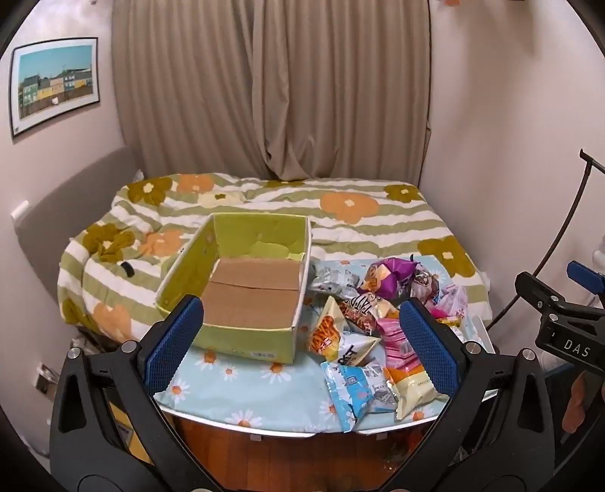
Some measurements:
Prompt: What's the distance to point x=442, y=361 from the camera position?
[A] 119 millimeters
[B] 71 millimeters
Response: B

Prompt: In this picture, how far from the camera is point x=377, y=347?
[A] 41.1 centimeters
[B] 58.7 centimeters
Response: A

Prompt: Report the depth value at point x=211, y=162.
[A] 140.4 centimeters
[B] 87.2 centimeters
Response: A

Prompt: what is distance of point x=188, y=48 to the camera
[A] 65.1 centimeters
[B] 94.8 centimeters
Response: B

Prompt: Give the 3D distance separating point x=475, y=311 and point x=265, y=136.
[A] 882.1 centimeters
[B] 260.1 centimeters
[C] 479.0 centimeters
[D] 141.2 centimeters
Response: D

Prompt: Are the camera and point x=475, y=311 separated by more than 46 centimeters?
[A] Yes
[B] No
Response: A

